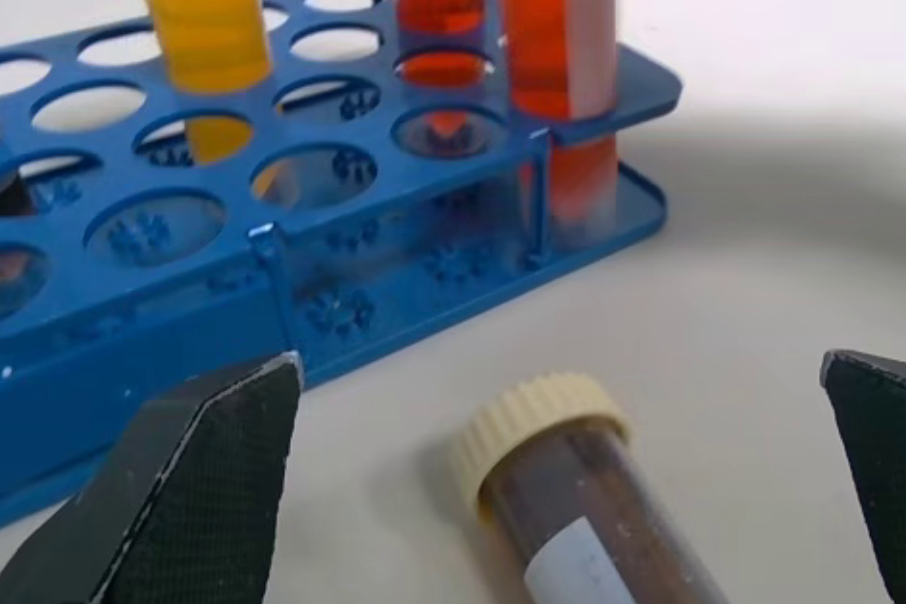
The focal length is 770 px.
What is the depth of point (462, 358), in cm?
19.1
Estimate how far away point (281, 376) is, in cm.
9.3
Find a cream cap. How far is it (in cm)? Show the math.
Location: (545, 402)
Edge pixels: (453, 467), (609, 396)
Apparent span = √((609 - 453)² + (467 - 396)²) = 171 px
Real span ≈ 3.2 cm
Distance from the camera = focal length · real span / apparent span = 770 · 3.2 / 171 = 14.4 cm
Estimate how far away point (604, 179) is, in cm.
21.0
